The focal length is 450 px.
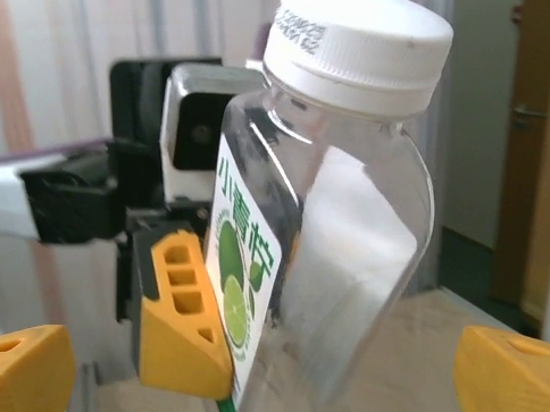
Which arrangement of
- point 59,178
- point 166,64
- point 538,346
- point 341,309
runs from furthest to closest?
point 59,178
point 166,64
point 341,309
point 538,346

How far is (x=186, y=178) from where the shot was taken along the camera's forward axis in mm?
203

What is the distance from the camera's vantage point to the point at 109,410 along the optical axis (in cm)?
70.3

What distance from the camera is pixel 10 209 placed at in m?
0.320

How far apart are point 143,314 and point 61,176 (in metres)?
0.184

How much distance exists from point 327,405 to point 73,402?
0.722 metres

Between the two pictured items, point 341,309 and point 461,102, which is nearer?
point 341,309

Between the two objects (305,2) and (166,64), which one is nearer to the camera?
(305,2)

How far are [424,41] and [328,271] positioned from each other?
5.2 cm

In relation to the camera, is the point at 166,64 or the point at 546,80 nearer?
the point at 166,64

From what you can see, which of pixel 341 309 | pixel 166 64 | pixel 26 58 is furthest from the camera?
pixel 26 58

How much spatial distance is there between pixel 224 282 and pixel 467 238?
327.3 centimetres

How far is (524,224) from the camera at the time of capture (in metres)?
2.201

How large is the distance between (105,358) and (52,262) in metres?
0.211

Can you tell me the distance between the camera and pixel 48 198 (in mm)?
301

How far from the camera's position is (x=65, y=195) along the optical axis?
294mm

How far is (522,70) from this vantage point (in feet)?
7.047

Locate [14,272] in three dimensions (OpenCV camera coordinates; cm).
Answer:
(-42.0, 10.8, 70.8)

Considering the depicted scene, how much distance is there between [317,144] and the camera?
99 mm

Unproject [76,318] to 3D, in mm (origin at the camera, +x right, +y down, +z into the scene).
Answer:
(-346, 195, 774)

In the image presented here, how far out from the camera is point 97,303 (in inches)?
30.55

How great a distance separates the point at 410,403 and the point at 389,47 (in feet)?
2.363

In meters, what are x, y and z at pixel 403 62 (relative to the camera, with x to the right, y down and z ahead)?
(0.025, -0.028, 0.088)
